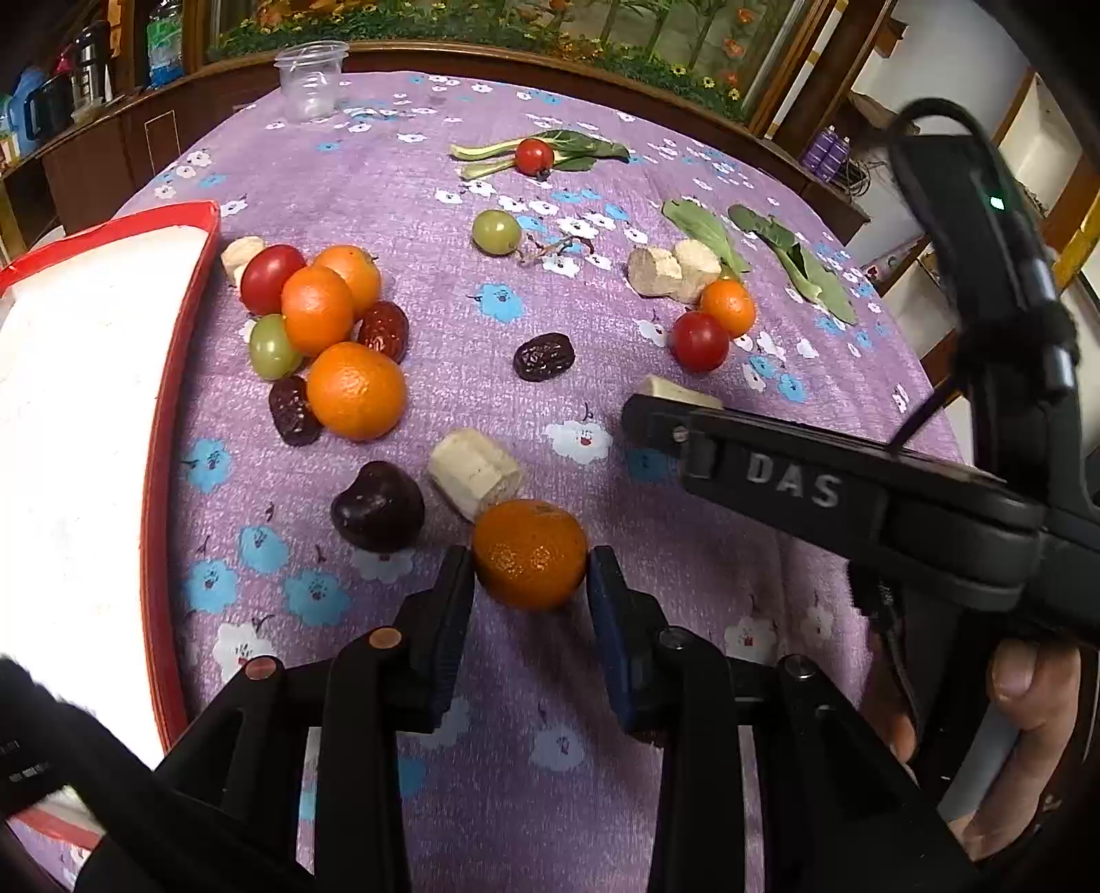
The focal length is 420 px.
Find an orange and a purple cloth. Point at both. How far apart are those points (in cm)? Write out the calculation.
Orange: at (529, 544), depth ≈ 11.4 cm
Purple cloth: at (529, 792), depth ≈ 10.4 cm
Offset in the image plane ≈ 8.5 cm
Depth offset = 11.4 − 10.4 = 1.0 cm
Total distance = √(offset in the image plane² + depth offset²) = √(8.5² + 1.0²) = 8.6 cm
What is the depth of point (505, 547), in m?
0.114
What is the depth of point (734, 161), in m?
0.511
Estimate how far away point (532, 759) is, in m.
0.110
